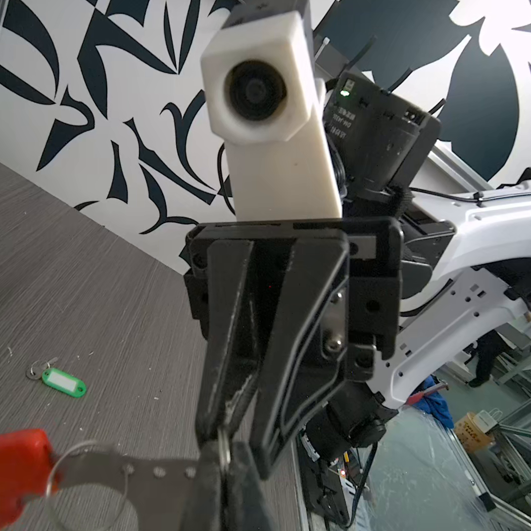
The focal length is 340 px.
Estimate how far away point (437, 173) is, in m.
0.63
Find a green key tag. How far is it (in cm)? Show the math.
Position in the image: (56, 379)
Edges: (43, 372), (84, 392)
Size in the image = √((84 - 43)² + (392 - 372)²) = 46 px
Real size ≈ 5.0 cm
Distance = focal length · real size / size in the image = 340 · 5.0 / 46 = 37.0 cm
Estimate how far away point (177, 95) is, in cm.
60.9
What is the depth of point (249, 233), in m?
0.15
